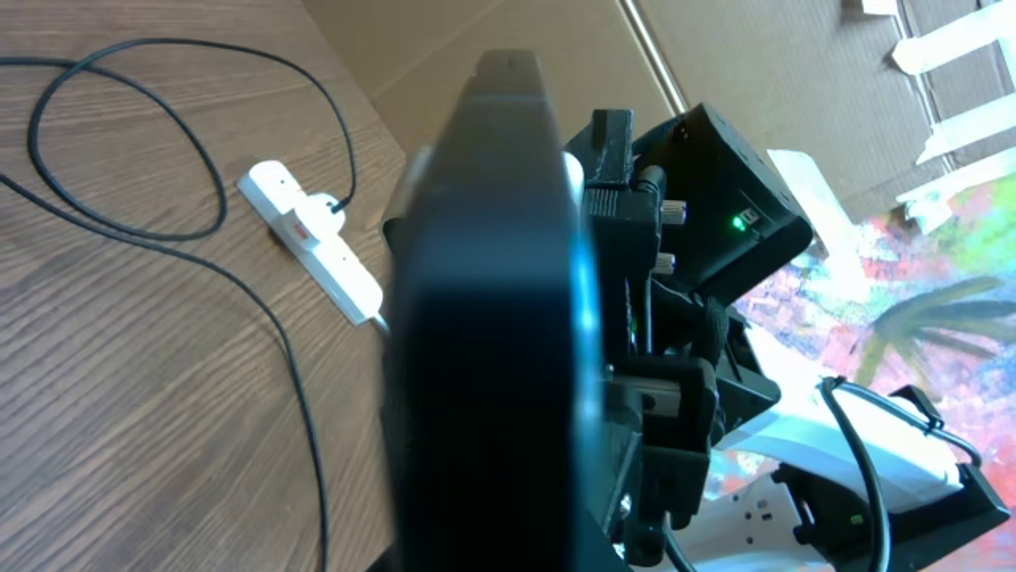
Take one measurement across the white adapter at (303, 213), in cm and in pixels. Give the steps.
True size ≈ 20.1 cm
Edge pixels: (260, 163), (380, 303)
Size in the image = √((380 - 260)² + (303 - 163)²) = 184 px
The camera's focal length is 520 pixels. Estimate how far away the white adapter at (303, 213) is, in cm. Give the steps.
Distance = focal length · true size / size in the image = 520 · 20.1 / 184 = 56.8 cm
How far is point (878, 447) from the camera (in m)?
0.313
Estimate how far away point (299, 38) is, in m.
0.774
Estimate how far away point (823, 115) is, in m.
0.791
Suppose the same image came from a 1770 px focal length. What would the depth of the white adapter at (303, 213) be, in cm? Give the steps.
Distance = focal length · true size / size in the image = 1770 · 20.1 / 184 = 193.4 cm
